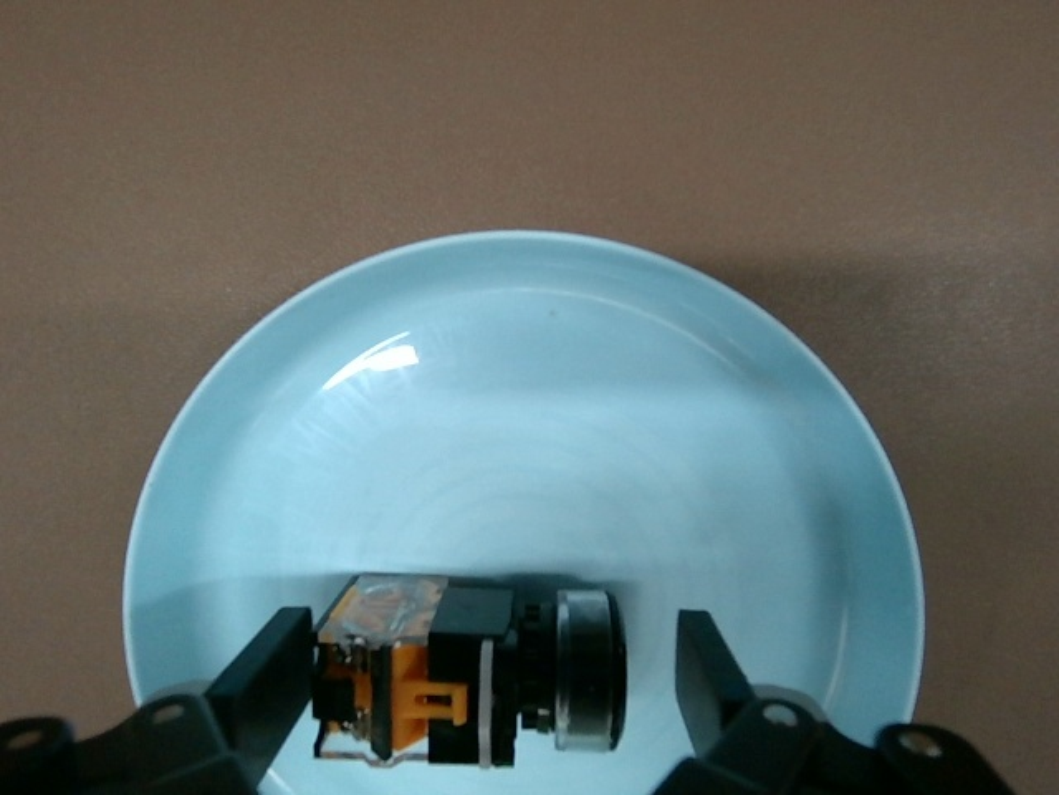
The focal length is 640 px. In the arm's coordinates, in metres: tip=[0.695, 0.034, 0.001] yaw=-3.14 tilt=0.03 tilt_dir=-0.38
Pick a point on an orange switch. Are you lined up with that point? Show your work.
Orange switch: pixel (470, 673)
Where the gripper would land: (494, 647)
Error right in the image ≈ -0.002 m
Error up in the image ≈ 0.009 m, ignoring height (the point only appears below the landing spot because of the viewpoint)
Image right, in the arm's axes = (cos(yaw), sin(yaw)) = (cos(-3.14), sin(-3.14)) = (-1.000, -0.002)
Image up, in the arm's axes = (-sin(yaw), cos(yaw)) = (0.002, -1.000)
Move = error right * image right + error up * image up = -0.002 * (-1.000, -0.002) + 0.009 * (0.002, -1.000) = (0.002, -0.009) m
Target = tip + move = (0.695, 0.034) + (0.002, -0.009) = (0.697, 0.025) m
Length of the move = sqrt(0.002^2 + (-0.009)^2) = 0.009 m
Lined up (within 0.02 m)? 0.009 < 0.02, so yes
